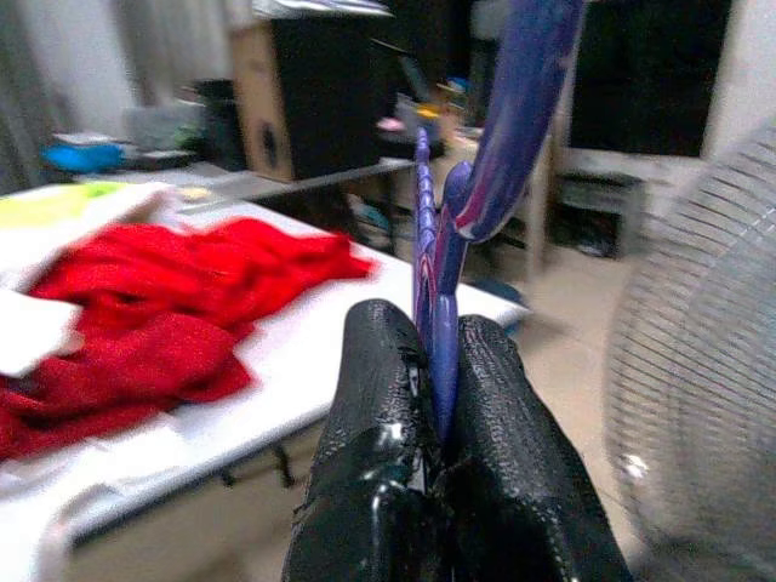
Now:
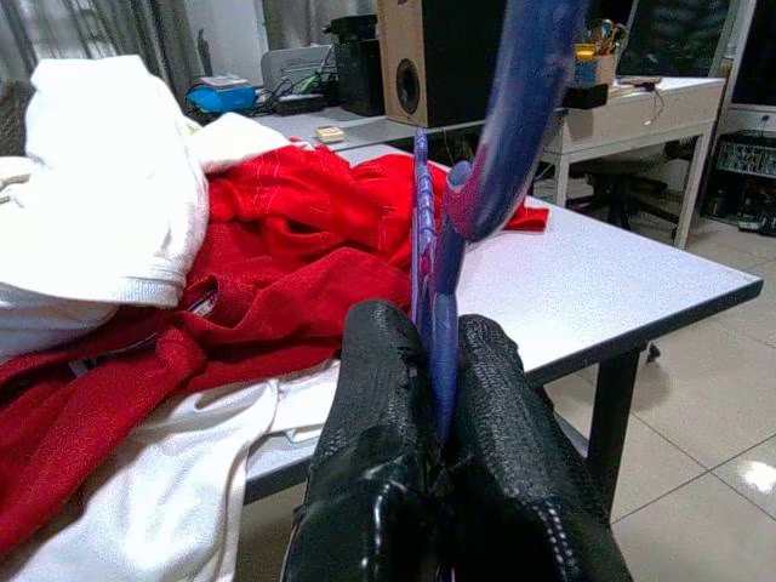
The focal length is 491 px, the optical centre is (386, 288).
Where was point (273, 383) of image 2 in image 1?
[94, 443]
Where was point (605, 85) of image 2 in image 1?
[442, 140]
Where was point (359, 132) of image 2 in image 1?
[223, 188]
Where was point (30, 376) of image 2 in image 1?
out of view
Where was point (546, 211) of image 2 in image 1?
[370, 260]
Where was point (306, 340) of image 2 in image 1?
[130, 400]
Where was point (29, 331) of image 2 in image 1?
out of view
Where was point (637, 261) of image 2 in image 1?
hidden
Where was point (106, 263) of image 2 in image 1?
out of view
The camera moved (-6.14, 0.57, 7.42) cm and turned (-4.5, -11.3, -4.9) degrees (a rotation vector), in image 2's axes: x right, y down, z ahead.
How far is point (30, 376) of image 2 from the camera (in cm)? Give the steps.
Match in image 1: out of view, so can't triangulate
Estimated depth ≈ 25.0 cm
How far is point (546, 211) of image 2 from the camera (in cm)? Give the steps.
Match in image 1: (370, 260)
Lens distortion: small
With the camera's turn undone = (370, 260) rotated by (4.5, 11.3, 4.9) degrees = (472, 223)
Disparity in x = 472 - 546 = -74 px
Pixels from centre = 472 - 386 = 86 px
Depth = (focal length * move right - pixels from centre * move ahead) / disparity = (491 * (-6.14) - 86 * 7.42) / (-74) = (-3014.74 - 638.12) / (-74) = -3652.86 / (-74) = 49.4 cm
